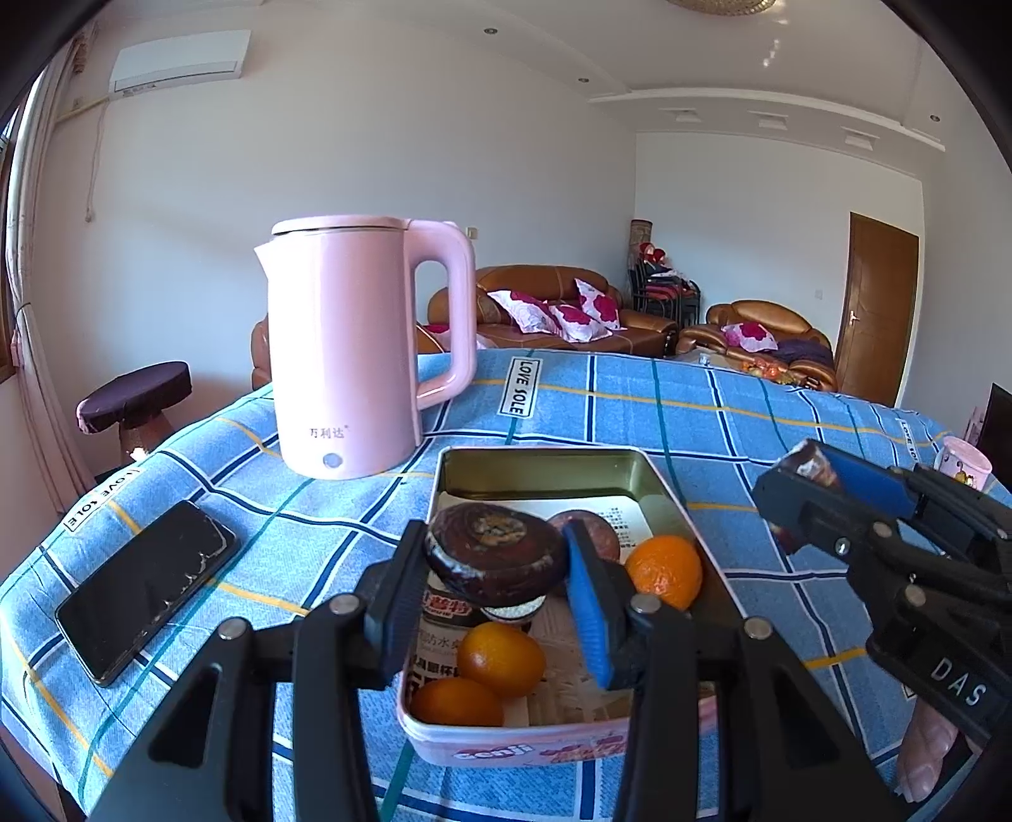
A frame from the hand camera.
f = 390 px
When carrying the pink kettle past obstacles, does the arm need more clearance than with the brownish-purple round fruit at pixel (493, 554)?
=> Yes.
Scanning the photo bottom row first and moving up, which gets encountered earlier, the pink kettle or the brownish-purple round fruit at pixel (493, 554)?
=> The brownish-purple round fruit.
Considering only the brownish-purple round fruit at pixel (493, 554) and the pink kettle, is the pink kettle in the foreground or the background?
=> The background.
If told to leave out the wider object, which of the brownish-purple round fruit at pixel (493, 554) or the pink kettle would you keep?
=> The brownish-purple round fruit.
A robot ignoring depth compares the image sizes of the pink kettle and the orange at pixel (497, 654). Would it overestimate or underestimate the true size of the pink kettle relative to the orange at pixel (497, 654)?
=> Underestimate.
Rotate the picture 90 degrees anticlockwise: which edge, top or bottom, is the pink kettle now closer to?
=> Bottom.
